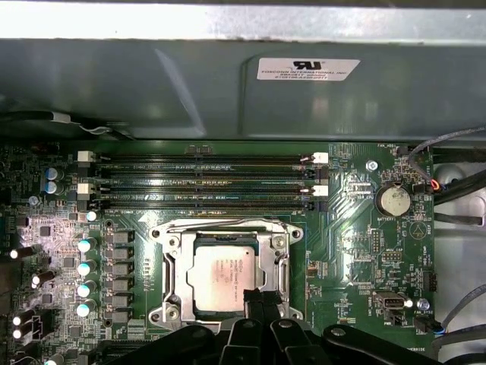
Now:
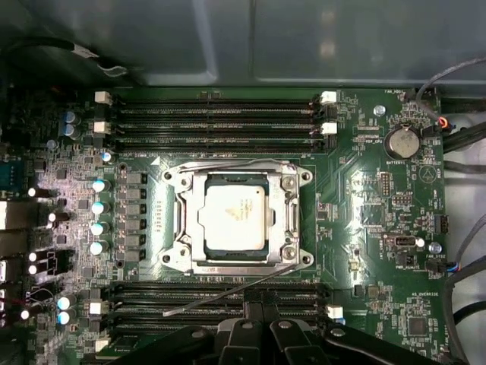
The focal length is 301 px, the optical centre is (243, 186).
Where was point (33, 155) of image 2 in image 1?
[14, 211]
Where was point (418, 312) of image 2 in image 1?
out of view
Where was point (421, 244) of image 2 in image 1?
[410, 304]
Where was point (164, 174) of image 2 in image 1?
[152, 232]
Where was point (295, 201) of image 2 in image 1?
[285, 261]
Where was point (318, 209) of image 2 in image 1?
[308, 267]
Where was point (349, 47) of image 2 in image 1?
[342, 119]
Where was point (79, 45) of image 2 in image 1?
[59, 112]
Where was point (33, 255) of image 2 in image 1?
[17, 319]
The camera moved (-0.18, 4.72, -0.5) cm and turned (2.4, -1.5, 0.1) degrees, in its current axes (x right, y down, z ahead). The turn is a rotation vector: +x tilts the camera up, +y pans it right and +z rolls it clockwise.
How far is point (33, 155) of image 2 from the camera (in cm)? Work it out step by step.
In image 1: (14, 211)
Lens distortion: small
Without the rotation = (14, 211) rotated by (-2.4, 1.5, -0.1) degrees = (25, 224)
Parallax in y = 224 - 155 = 69 px
Pixels from centre = 224 - 186 = 38 px
Depth = (focal length * move down - pixels from centre * move ahead) / parallax = (301 * 4.72 - 38 * (-0.5)) / 69 = (1420.72 - (-19)) / 69 = 1439.72 / 69 = 20.9 cm
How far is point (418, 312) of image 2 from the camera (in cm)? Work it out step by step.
In image 1: out of view, so can't triangulate
Depth: about 20.0 cm
